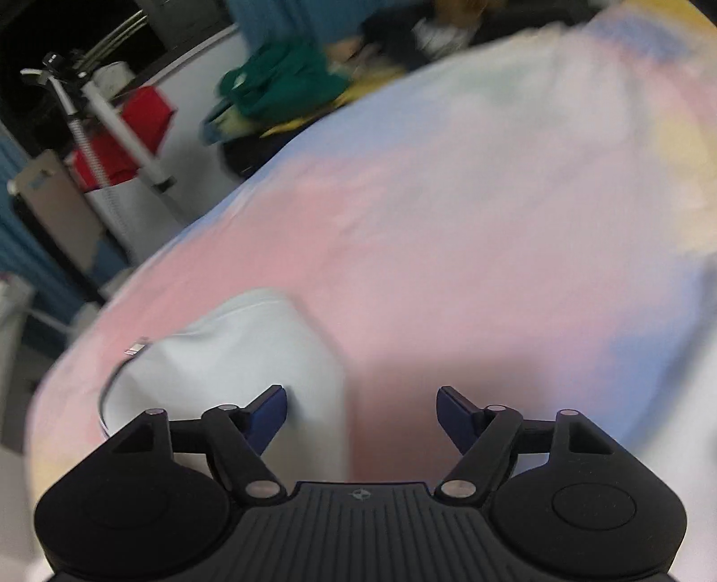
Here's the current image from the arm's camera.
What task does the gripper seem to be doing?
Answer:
It seems to be handling or arranging soft fabric.
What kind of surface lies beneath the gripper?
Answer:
A pastel multicoloured cloth
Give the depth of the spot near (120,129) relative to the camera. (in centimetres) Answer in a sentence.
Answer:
The depth is 59.9 centimeters.
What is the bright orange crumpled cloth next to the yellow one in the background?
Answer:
It's green, not orange
